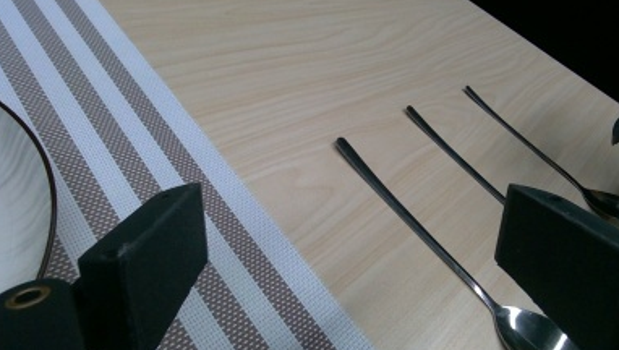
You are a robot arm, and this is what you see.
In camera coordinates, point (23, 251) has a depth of 13.1 cm.
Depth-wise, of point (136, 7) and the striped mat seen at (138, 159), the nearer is the striped mat seen at (138, 159).
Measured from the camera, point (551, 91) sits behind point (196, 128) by 19.0 cm.
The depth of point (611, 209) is 26.5 cm.
